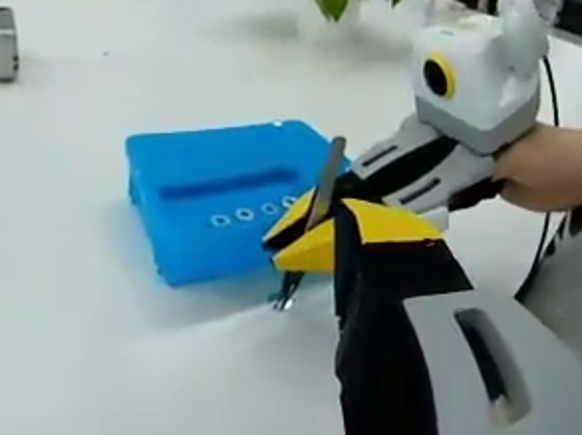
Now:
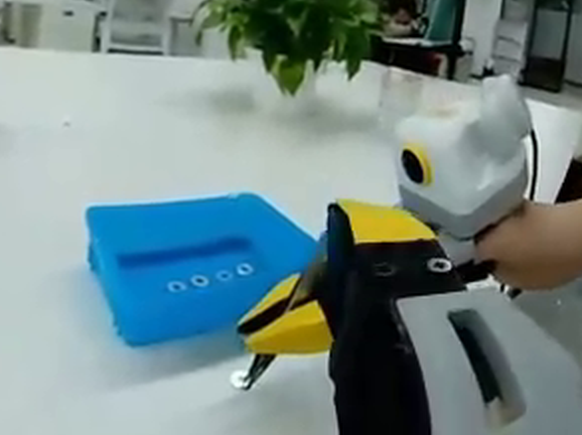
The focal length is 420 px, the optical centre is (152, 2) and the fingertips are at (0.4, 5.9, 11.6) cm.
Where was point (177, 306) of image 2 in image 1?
[221, 242]
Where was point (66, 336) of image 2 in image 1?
[105, 276]
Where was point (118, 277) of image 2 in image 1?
[159, 211]
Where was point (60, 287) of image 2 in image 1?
[101, 219]
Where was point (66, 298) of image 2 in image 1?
[107, 231]
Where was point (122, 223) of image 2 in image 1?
[164, 153]
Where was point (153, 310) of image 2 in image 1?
[196, 247]
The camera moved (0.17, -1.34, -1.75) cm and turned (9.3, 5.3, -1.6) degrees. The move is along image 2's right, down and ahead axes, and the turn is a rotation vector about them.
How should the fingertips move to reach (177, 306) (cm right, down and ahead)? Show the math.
Same point in image 1: (221, 242)
Lens distortion: too large to triangulate
Depth by eye ≈ 21.2 cm
Right of the camera ≈ 1.6 cm
Down from the camera ≈ 19.0 cm
Offset = (right, down, depth) - fingertips = (1.6, 19.0, 21.2) - (0.4, 5.9, 11.6) = (1.2, 13.1, 9.6) cm
Would the fingertips close on that exact spot? no
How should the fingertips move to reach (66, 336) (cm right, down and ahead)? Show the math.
Same point in image 1: (105, 276)
Lens distortion: too large to triangulate
Depth by eye ≈ 21.0 cm
Right of the camera ≈ -5.7 cm
Down from the camera ≈ 22.2 cm
Offset = (right, down, depth) - fingertips = (-5.7, 22.2, 21.0) - (0.4, 5.9, 11.6) = (-6.1, 16.3, 9.4) cm
Would the fingertips close on that exact spot? no
